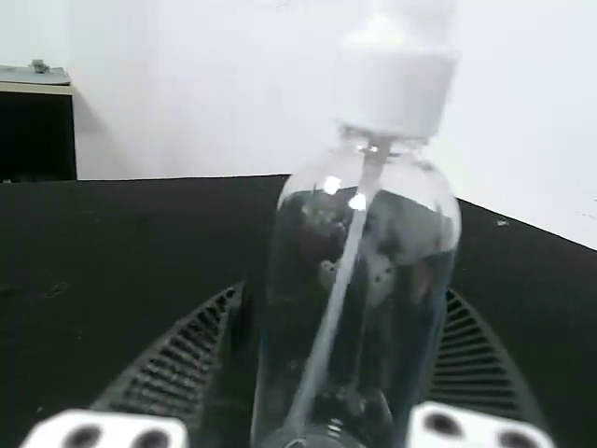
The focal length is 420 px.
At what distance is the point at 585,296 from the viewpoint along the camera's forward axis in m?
0.213

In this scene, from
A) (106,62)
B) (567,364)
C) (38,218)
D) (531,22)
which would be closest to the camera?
(567,364)

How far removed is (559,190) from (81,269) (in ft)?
1.203

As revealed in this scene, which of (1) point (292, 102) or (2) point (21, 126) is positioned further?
(2) point (21, 126)

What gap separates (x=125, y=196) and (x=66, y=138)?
1.479 metres

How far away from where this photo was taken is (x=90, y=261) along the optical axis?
0.659 ft

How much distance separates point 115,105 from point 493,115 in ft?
4.154

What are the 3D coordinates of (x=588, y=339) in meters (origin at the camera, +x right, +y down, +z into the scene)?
(0.125, 0.051, 0.180)

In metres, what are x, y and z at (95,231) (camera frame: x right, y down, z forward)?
(-0.106, 0.006, 0.228)

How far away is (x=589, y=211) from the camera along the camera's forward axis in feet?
1.133

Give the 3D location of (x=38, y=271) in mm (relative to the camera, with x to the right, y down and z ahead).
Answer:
(-114, 23, 191)

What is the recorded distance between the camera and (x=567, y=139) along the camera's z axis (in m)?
0.353

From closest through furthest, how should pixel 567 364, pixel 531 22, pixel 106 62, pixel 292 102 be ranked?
pixel 567 364 < pixel 531 22 < pixel 292 102 < pixel 106 62

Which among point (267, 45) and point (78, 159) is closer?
point (267, 45)

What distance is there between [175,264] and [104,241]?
4.4cm

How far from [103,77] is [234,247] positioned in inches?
54.26

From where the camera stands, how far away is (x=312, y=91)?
61.9 cm

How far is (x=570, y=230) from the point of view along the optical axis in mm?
356

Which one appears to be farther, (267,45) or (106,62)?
(106,62)

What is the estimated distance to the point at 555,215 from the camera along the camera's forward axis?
14.39 inches

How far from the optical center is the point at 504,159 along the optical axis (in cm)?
39.7

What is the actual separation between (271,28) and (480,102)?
15.31 inches

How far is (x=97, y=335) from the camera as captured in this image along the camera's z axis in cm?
15.7
